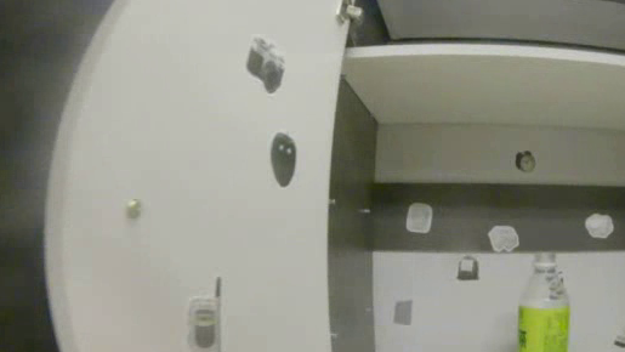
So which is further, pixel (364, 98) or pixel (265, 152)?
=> It's pixel (364, 98).
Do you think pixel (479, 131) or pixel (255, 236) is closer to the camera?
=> Pixel (255, 236), it seems.
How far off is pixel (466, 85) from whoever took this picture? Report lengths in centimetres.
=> 41.2 centimeters, roughly.
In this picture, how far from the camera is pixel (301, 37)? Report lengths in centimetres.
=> Close to 27.5 centimeters.
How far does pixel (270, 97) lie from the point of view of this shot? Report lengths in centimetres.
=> About 24.1 centimeters.
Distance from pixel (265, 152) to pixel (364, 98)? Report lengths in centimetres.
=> That's roughly 29.3 centimeters.
